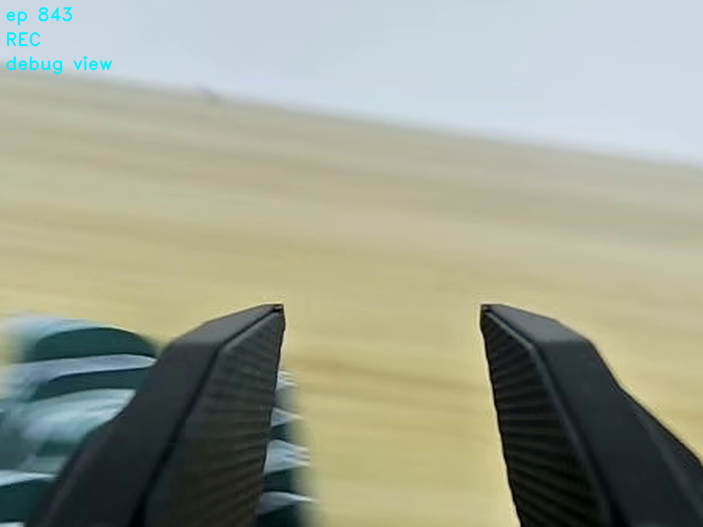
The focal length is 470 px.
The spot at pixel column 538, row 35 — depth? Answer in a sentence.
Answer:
The spot at pixel column 538, row 35 sits 18.3 in from the camera.
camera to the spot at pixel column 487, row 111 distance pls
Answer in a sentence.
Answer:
In camera coordinates, the spot at pixel column 487, row 111 has a depth of 20.0 in.
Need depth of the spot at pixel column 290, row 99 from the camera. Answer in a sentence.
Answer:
The distance between the lens and the spot at pixel column 290, row 99 is 21.4 in.
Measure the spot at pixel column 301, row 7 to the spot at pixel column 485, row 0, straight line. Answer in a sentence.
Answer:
From the spot at pixel column 301, row 7 to the spot at pixel column 485, row 0 it is 7.1 in.
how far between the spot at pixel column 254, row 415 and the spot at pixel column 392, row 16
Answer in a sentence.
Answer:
A straight line from the spot at pixel column 254, row 415 to the spot at pixel column 392, row 16 would be 18.8 in long.
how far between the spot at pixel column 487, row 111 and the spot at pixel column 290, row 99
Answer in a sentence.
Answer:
The Euclidean distance from the spot at pixel column 487, row 111 to the spot at pixel column 290, row 99 measures 8.6 in.
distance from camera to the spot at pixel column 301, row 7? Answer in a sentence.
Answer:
Looking through the camera, the spot at pixel column 301, row 7 is about 19.1 in away.
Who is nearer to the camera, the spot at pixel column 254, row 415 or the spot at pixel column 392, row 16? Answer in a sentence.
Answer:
The spot at pixel column 254, row 415 and the spot at pixel column 392, row 16 differ in depth, and the closer of them is the spot at pixel column 254, row 415.
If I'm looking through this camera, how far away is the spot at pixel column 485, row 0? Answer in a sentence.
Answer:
From the lens, the spot at pixel column 485, row 0 is about 18.0 in away.
